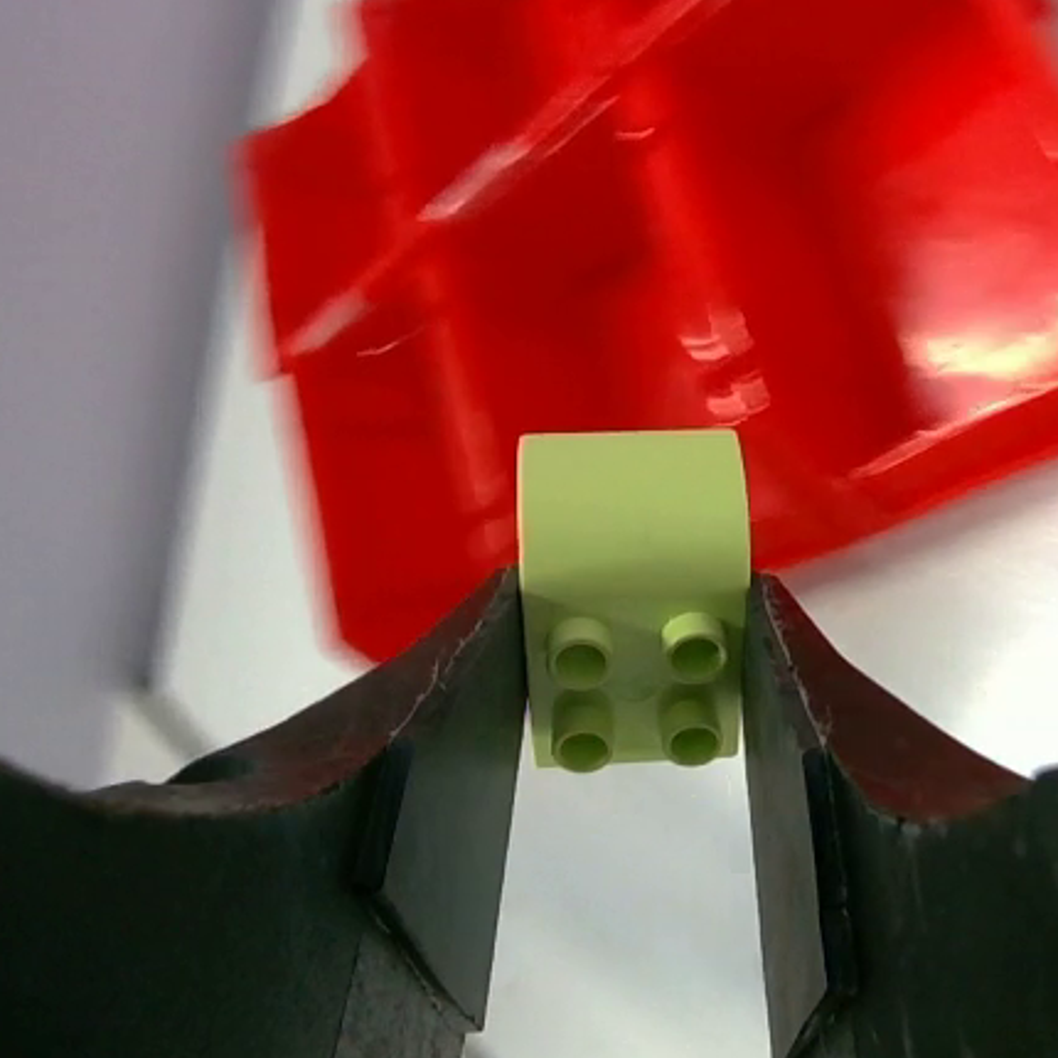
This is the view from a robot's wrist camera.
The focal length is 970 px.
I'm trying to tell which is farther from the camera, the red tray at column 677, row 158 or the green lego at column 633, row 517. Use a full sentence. In terms of distance to the camera, between the red tray at column 677, row 158 and the green lego at column 633, row 517 the larger belongs to the red tray.
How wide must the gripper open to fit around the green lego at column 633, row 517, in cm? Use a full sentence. In reality, the green lego at column 633, row 517 is 3.0 cm wide.
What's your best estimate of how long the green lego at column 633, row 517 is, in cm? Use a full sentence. The maximum extent of the green lego at column 633, row 517 is roughly 4.8 cm.
